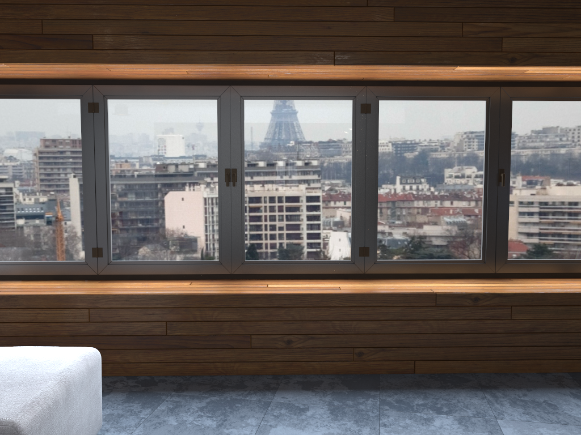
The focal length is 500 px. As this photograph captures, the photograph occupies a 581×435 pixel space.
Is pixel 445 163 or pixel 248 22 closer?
pixel 248 22

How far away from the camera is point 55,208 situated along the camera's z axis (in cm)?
359

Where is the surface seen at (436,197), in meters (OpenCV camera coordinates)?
(1.05, -0.14, 3.65)

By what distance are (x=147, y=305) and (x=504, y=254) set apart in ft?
8.29

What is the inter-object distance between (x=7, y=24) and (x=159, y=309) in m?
1.96

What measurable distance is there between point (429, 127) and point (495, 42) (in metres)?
0.72

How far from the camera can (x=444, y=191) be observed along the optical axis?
364 centimetres

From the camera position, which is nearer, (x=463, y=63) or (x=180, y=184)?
(x=463, y=63)

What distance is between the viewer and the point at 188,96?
355 cm

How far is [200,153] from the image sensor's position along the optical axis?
3587mm

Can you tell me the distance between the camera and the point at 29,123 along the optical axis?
3546mm

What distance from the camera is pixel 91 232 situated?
359 centimetres

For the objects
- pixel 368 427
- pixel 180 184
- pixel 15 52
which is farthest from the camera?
pixel 180 184

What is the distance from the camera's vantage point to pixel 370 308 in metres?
3.21

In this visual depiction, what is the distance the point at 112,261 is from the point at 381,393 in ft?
6.78

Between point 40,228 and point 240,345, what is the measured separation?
1691 millimetres

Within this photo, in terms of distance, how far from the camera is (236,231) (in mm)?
3613

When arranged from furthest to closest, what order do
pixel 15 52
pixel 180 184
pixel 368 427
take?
pixel 180 184, pixel 15 52, pixel 368 427

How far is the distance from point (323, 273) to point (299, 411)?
115cm

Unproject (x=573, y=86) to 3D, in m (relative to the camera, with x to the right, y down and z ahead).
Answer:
(2.02, -0.93, 3.60)

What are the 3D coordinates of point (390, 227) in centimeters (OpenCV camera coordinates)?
(72, 8, 366)

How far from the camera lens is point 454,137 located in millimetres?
3620
